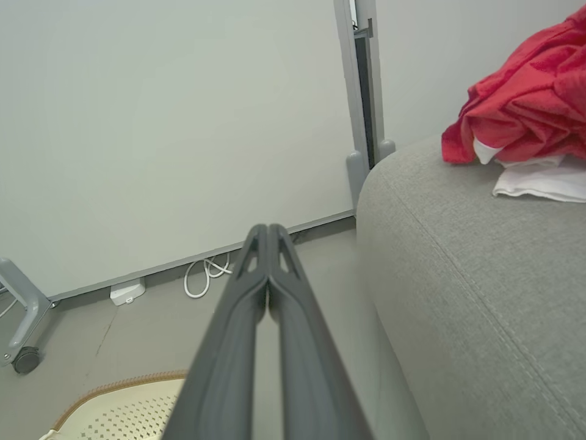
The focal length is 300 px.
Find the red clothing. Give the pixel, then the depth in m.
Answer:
[559, 104], 0.240 m

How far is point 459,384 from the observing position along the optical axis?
240 mm

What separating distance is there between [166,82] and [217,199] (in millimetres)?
279

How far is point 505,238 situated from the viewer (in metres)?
0.256

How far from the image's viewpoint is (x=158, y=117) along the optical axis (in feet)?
1.986

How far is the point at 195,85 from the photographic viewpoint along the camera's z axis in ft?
1.919

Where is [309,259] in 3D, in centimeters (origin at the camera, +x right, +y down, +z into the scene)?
(4.2, 10.7, 81.6)

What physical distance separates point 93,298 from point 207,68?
0.774 m

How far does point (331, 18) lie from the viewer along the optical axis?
565 millimetres

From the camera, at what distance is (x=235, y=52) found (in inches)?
22.34

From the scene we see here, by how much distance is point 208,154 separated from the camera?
66.5 centimetres

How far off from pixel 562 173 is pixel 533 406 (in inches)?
7.85

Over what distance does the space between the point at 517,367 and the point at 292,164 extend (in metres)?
0.582

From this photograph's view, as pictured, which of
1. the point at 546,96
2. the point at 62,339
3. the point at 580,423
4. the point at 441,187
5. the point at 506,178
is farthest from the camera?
the point at 62,339

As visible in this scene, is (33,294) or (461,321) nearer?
(461,321)

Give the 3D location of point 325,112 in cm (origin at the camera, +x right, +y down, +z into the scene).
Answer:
(6.9, -23.6, 66.0)

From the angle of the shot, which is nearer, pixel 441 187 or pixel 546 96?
pixel 546 96

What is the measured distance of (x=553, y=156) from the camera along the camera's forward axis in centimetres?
28.5
